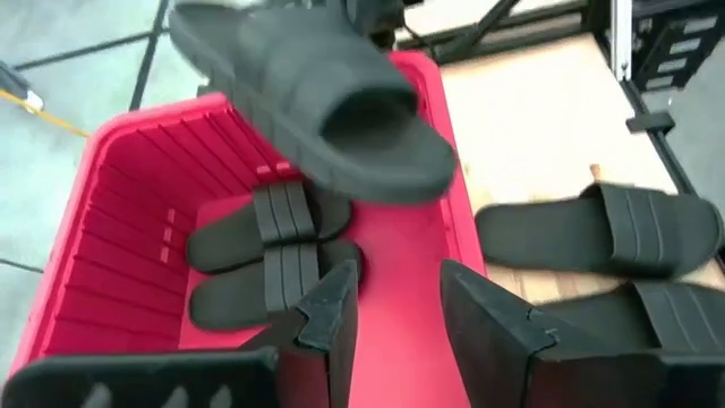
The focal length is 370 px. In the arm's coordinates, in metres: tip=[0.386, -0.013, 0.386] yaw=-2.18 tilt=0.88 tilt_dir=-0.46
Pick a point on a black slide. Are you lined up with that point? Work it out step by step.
Black slide: pixel (628, 231)
Where the gripper would land if it went straight down: (434, 380)
Gap right in the picture ≈ 0.235 m
Gap up in the picture ≈ 0.143 m
Picture right, in the arm's axes = (cos(yaw), sin(yaw)) = (cos(-2.18), sin(-2.18)) = (-0.572, -0.820)
Picture up, in the arm's axes = (-sin(yaw), cos(yaw)) = (0.820, -0.572)
Move = gap right × picture right + gap up × picture up = 0.235 × (-0.572, -0.820) + 0.143 × (0.820, -0.572) = (-0.017, -0.274) m
Goal = tip + move = (0.386, -0.013) + (-0.017, -0.274) = (0.369, -0.287) m
Distance to move = √((-0.017)² + (-0.274)²) = 0.275 m
Lined up (within 0.02 m)? 0.275 ≥ 0.02, so no
